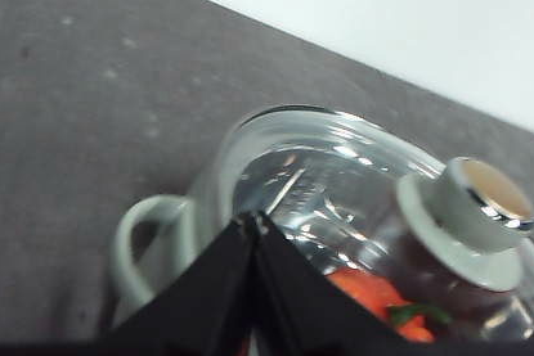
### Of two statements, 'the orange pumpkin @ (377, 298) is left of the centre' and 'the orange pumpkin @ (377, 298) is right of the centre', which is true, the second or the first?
the second

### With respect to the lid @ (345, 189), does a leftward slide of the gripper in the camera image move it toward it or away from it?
away from it

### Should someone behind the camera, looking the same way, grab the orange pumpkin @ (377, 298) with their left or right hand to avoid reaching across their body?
right

